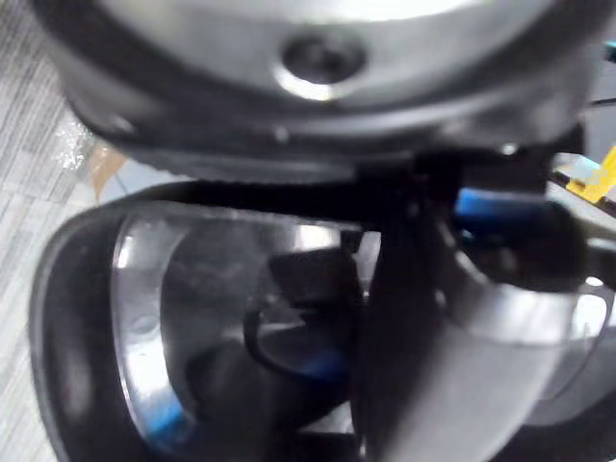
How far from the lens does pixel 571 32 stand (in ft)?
0.115

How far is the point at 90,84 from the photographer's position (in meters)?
0.042

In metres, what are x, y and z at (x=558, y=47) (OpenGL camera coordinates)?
(0.030, 0.025, -0.036)

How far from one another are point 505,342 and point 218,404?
117 millimetres

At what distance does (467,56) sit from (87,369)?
11.9 centimetres

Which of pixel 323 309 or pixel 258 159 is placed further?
pixel 323 309

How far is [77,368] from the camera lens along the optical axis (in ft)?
0.270

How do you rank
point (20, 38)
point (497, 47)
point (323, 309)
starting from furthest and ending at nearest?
point (20, 38) > point (323, 309) > point (497, 47)

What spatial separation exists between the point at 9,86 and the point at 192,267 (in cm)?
83.3

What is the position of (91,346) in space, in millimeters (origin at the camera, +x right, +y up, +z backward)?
(-70, -31, -88)

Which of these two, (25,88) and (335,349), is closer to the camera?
(335,349)

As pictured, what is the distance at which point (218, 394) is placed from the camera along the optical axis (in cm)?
11.9

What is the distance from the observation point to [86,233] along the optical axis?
0.070 metres

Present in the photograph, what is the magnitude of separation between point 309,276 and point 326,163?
7.2 cm

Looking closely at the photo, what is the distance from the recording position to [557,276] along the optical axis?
3.6cm

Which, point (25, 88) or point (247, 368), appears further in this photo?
point (25, 88)

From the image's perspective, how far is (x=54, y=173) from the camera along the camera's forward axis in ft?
2.429

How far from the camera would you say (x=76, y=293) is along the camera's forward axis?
0.077 meters

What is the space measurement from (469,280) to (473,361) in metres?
0.012

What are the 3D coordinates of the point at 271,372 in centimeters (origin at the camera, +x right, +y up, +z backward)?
(-2.1, -5.5, -12.5)

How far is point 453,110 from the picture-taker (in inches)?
1.57

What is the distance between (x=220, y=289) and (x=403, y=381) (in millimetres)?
85

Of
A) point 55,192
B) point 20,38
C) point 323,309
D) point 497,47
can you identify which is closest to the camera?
point 497,47
